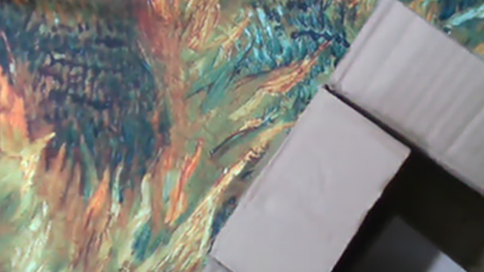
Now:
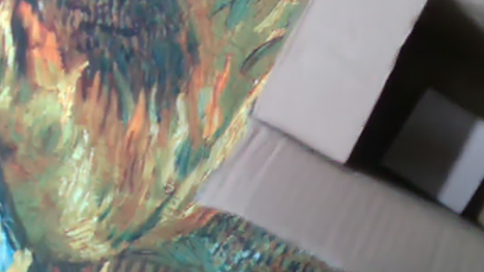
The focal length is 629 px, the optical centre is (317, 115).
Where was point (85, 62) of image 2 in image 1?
[52, 132]
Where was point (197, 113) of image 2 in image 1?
[161, 196]
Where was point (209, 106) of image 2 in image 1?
[175, 190]
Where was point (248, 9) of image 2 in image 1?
[226, 95]
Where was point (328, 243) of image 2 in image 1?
out of view
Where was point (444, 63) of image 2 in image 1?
[417, 175]
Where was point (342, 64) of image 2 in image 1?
[307, 216]
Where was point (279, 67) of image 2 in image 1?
[243, 209]
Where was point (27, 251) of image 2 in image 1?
out of view
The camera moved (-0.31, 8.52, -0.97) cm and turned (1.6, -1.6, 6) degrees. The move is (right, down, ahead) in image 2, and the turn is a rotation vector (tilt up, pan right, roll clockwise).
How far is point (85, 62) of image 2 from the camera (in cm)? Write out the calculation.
In image 1: (52, 132)
Lens distortion: small
Without the rotation = (52, 132) rotated by (-1.6, 1.6, -6) degrees = (76, 176)
Disparity in y = 176 - 62 = 114 px
Pixels from centre = 176 - 115 = 61 px
Depth = (focal length * move down - pixels from centre * move ahead) / disparity = (629 * 8.52 - 61 * (-0.97)) / 114 = (5359.08 - (-59.17)) / 114 = 5418.25 / 114 = 47.5 cm
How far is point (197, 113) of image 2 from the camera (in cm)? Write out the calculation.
In image 1: (161, 196)
Lens distortion: small
Without the rotation = (161, 196) rotated by (-1.6, 1.6, -6) degrees = (189, 228)
Disparity in y = 228 - 113 = 115 px
Pixels from centre = 228 - 115 = 113 px
Depth = (focal length * move down - pixels from centre * move ahead) / disparity = (629 * 8.52 - 113 * (-0.97)) / 115 = (5359.08 - (-109.61)) / 115 = 5468.69 / 115 = 47.6 cm
